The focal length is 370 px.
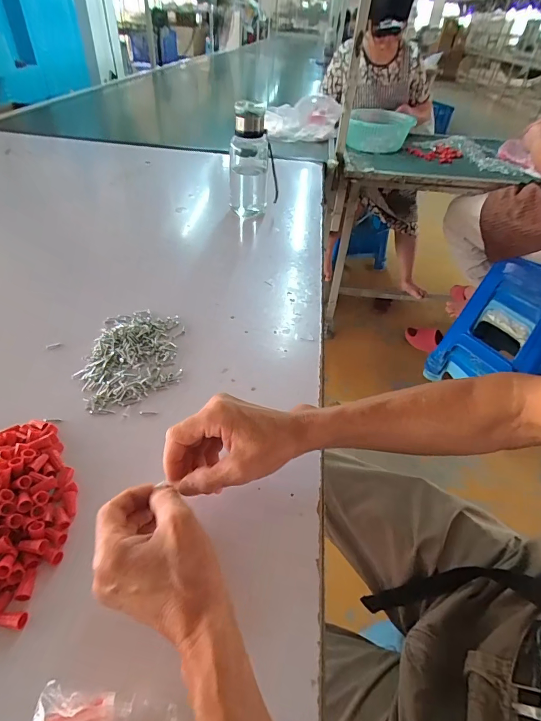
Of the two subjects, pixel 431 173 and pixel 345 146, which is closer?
pixel 431 173

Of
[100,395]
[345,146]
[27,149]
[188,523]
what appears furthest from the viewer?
[345,146]

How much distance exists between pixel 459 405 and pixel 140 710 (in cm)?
35.3

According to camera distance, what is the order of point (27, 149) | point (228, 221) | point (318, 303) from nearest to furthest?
point (318, 303)
point (228, 221)
point (27, 149)

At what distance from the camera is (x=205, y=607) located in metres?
0.243

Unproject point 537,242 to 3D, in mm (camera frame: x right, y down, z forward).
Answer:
(809, -357, 1144)

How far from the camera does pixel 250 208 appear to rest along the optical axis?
36.24 inches

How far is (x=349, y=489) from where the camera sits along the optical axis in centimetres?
50.2

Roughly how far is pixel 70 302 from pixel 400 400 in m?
1.791

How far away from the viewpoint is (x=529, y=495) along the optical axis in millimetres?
1313

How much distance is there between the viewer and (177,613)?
0.793 feet

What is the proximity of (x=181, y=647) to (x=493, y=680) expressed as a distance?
0.281 m

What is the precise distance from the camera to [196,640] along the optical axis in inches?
9.24

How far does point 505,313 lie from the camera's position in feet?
4.294

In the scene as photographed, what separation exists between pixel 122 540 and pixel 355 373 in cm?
146.4

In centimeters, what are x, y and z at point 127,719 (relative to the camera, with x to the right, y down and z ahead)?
(-9.6, 24.0, 24.8)

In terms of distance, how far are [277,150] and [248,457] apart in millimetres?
1416

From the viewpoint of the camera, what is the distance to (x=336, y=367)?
64.06 inches

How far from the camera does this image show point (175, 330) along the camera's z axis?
0.567 metres

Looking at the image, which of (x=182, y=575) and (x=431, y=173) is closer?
(x=182, y=575)

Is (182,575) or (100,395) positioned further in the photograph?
(100,395)

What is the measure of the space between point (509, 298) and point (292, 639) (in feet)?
4.357

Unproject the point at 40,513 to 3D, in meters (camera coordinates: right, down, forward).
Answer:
(-0.211, 0.141, 0.340)
